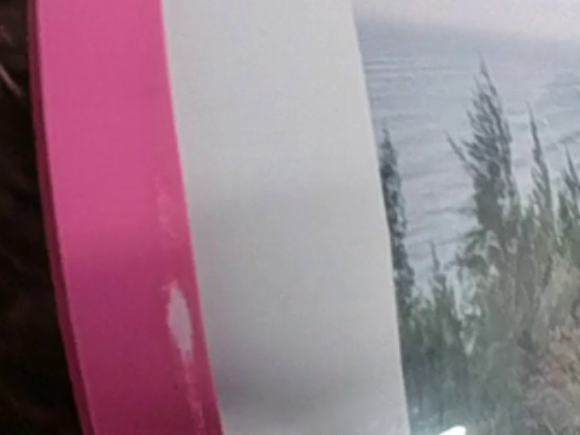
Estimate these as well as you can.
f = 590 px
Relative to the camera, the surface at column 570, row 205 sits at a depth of 16.2 cm.
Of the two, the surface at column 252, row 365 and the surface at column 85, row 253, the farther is the surface at column 252, row 365.
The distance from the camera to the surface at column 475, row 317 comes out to 14.0 cm.
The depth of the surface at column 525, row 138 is 15.3 cm.
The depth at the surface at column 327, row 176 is 12.2 cm.
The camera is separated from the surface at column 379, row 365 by 12.5 cm.
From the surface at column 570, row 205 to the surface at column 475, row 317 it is 5.1 cm.
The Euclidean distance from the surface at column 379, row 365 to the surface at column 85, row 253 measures 6.9 cm.
